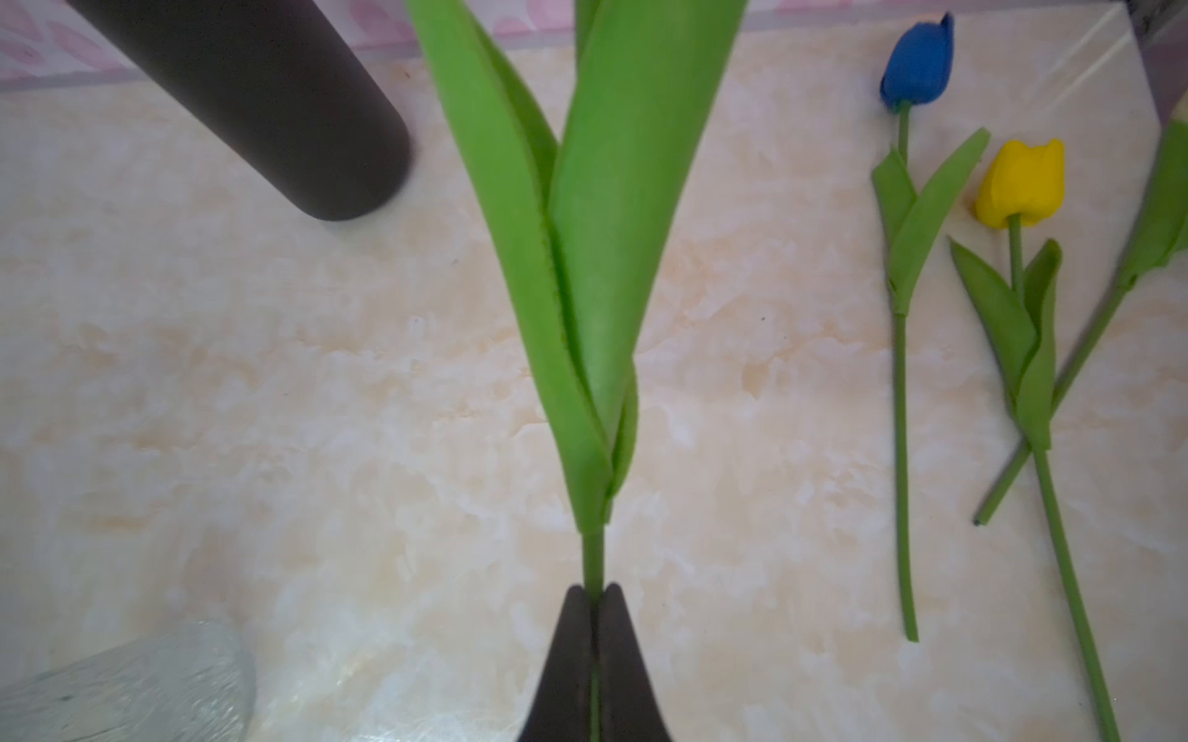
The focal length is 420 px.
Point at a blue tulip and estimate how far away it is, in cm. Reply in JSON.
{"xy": [920, 60], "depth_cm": 24.5}
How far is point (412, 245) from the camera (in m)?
0.300
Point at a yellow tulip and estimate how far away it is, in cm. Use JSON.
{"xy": [1022, 183], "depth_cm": 22.6}
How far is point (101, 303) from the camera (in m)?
0.325
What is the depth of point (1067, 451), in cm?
21.9
